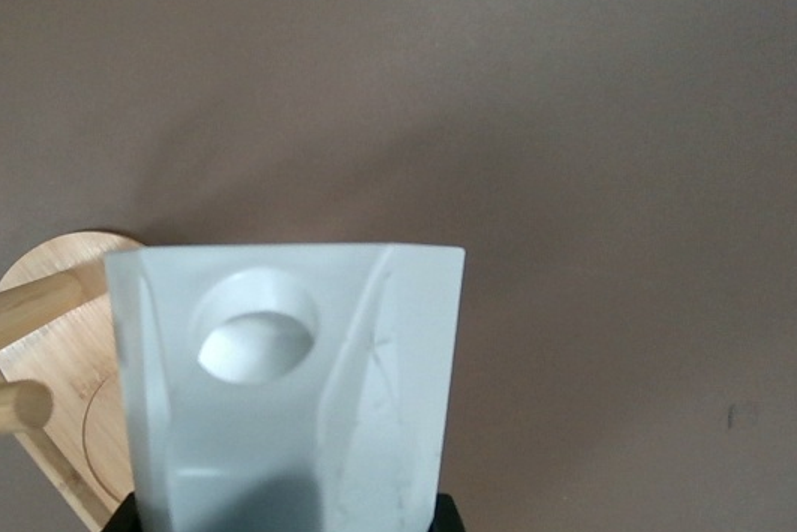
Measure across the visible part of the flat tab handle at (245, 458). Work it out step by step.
True size: about 7.0 cm
Endpoints: (132, 458), (439, 458)
Apparent size = 439 - 132 = 307 px
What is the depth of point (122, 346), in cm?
12.6
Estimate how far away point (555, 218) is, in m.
0.40
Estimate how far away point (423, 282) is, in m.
0.12
